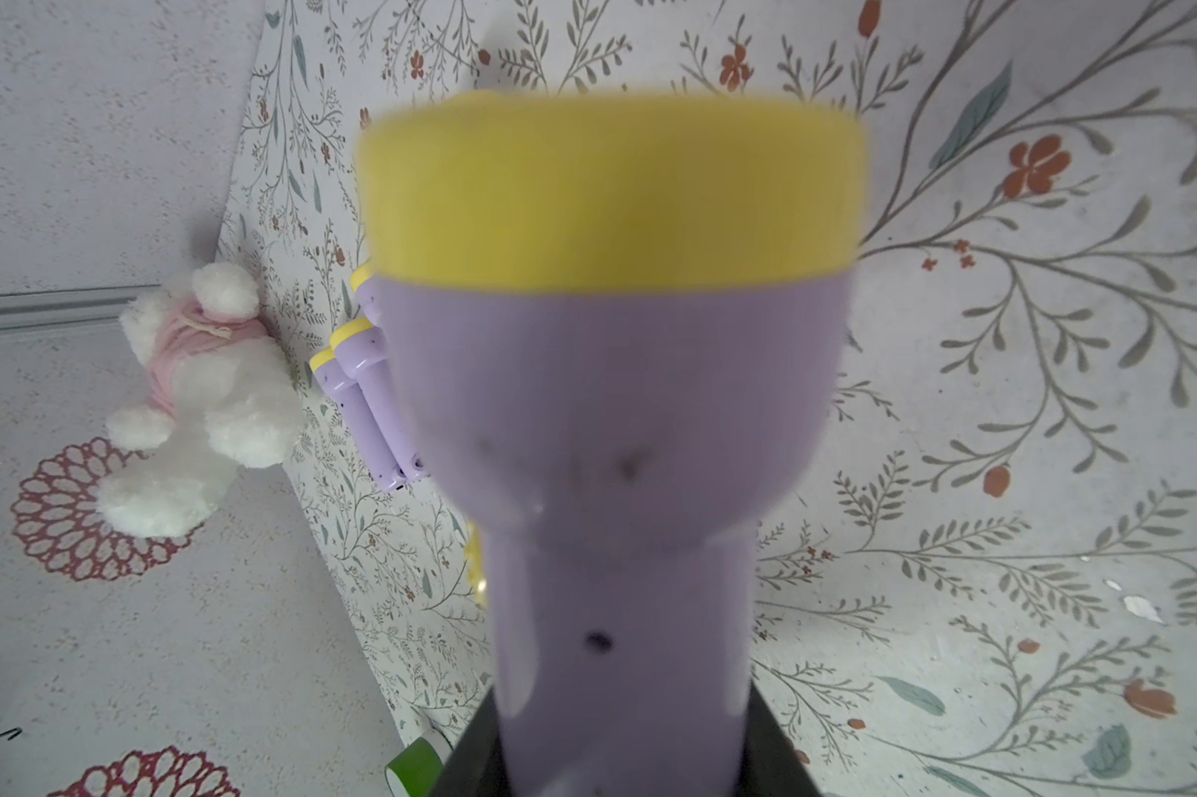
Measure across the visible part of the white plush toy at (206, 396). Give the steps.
Actual span ≈ 25.1 cm
Edges: (190, 530), (224, 262)
Apparent span = √((224 − 190)² + (530 − 262)²) = 270 px
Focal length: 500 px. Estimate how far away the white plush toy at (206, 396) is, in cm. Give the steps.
Distance = focal length × actual span ÷ apparent span = 500 × 25.1 ÷ 270 = 46.5 cm
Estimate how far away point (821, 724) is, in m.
0.25
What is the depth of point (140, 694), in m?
0.59
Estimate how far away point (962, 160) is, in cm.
15.8
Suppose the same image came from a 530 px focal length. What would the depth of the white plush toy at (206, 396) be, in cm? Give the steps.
Distance = focal length × actual span ÷ apparent span = 530 × 25.1 ÷ 270 = 49.3 cm
